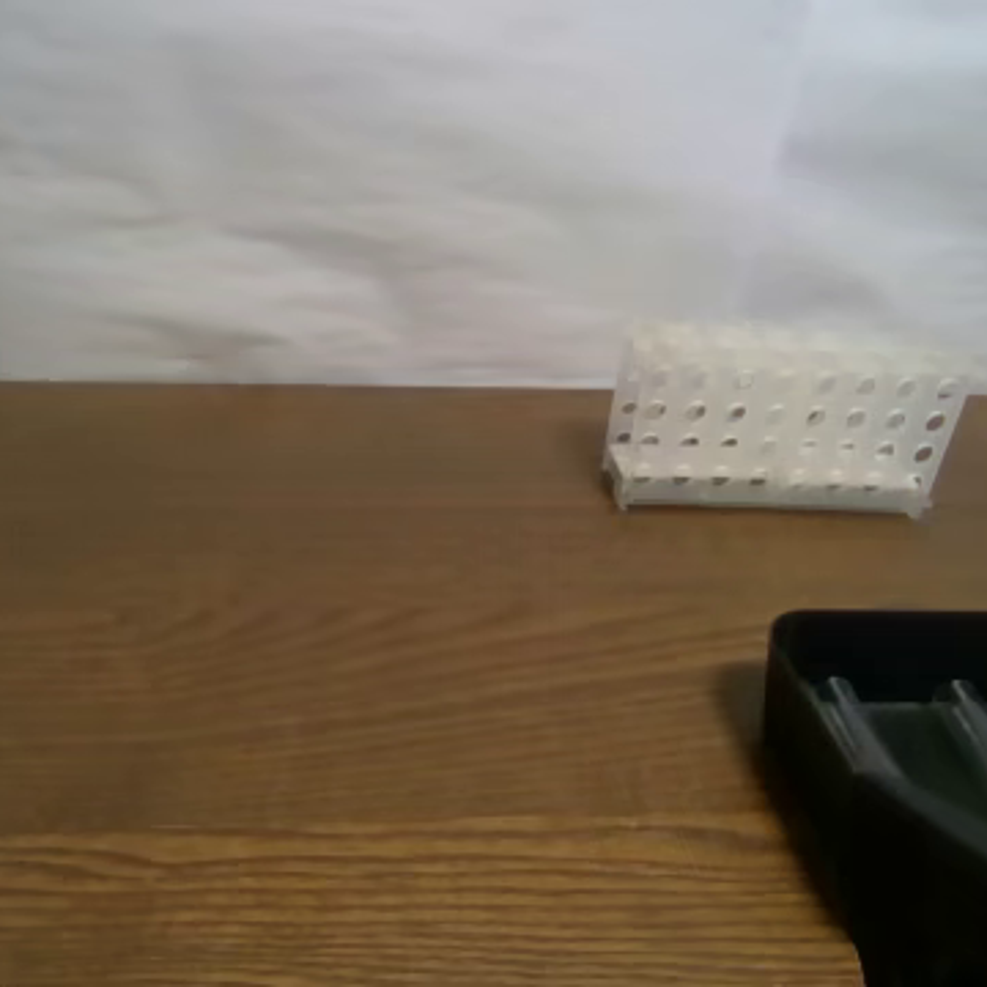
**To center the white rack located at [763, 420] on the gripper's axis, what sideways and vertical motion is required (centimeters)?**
Right: 18.5 centimeters and down: 9.9 centimeters

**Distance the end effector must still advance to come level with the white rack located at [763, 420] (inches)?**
About 14.8 inches

